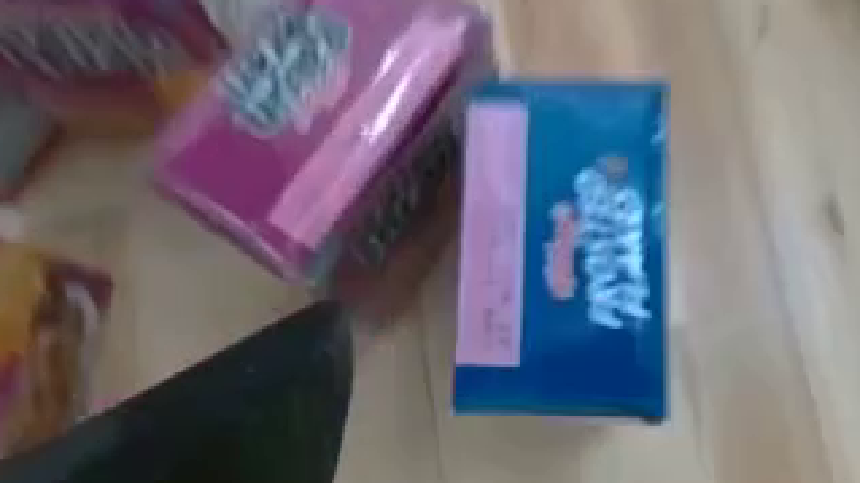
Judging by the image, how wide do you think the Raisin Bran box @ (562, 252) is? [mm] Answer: ~42mm
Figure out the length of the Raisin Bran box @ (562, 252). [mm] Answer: ~71mm
